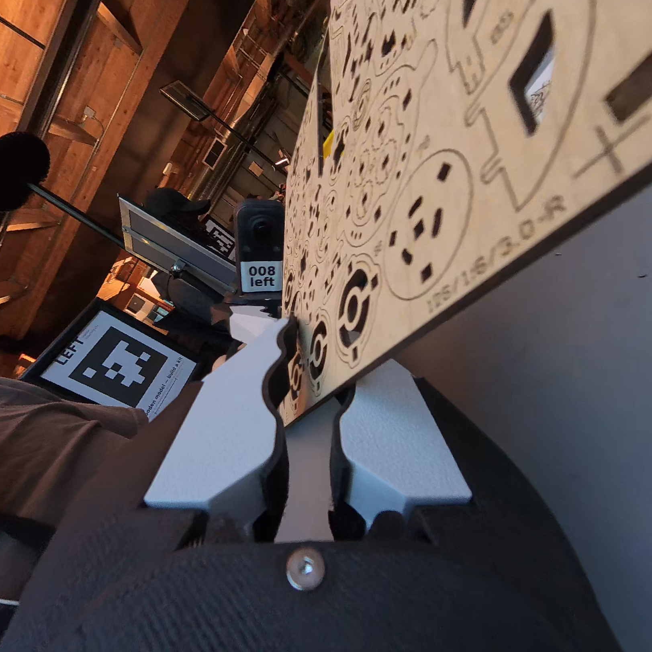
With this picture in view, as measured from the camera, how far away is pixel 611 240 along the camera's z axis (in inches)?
5.31

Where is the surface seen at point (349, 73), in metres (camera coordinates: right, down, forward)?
(0.008, -0.087, 0.118)

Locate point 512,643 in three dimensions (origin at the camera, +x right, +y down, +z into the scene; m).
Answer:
(0.025, 0.042, 0.042)

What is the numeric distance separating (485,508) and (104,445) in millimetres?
345

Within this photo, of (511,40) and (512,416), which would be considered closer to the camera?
(511,40)

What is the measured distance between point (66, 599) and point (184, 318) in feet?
4.179

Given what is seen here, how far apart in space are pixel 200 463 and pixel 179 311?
50.51 inches

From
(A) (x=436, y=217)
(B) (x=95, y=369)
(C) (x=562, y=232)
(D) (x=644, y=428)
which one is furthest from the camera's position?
(B) (x=95, y=369)

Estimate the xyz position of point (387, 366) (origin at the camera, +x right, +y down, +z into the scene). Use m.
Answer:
(0.019, 0.013, 0.101)

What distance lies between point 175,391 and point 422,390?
2.710ft

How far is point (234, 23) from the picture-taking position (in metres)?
4.298

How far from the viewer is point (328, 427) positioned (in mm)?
230

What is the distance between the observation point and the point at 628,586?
76mm

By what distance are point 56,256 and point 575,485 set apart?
6.133 metres

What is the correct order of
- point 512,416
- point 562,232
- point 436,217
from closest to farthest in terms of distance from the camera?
point 562,232
point 436,217
point 512,416

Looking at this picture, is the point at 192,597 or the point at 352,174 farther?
the point at 352,174

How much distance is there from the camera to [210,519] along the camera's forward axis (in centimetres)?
5.9

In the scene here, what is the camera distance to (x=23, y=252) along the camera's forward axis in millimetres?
4442

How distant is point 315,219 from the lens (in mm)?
138

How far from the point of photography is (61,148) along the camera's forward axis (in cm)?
394.8

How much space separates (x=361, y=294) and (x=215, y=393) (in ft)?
0.158

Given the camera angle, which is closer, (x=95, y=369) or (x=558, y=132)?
(x=558, y=132)

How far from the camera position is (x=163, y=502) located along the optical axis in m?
0.060
